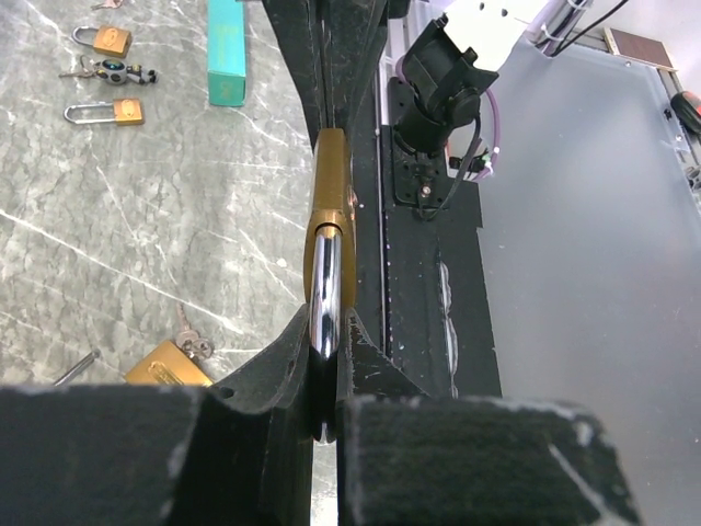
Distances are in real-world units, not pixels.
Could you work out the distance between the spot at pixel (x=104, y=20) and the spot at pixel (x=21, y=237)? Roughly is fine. 12 inches.
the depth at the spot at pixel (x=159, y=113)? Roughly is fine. 19 inches.
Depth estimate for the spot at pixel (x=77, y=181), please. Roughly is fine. 16 inches.
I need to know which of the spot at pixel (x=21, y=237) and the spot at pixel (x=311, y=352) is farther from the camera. The spot at pixel (x=21, y=237).
